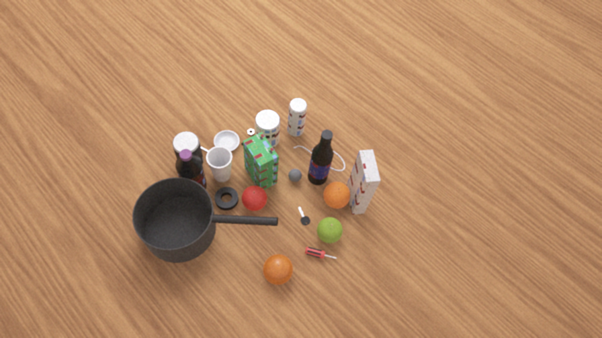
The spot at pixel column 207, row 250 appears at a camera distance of 3.9 feet.
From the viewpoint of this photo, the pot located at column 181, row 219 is 4.0 feet away.
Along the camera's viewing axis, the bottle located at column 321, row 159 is 3.9 feet out.
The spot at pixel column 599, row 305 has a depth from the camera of 3.9 feet.
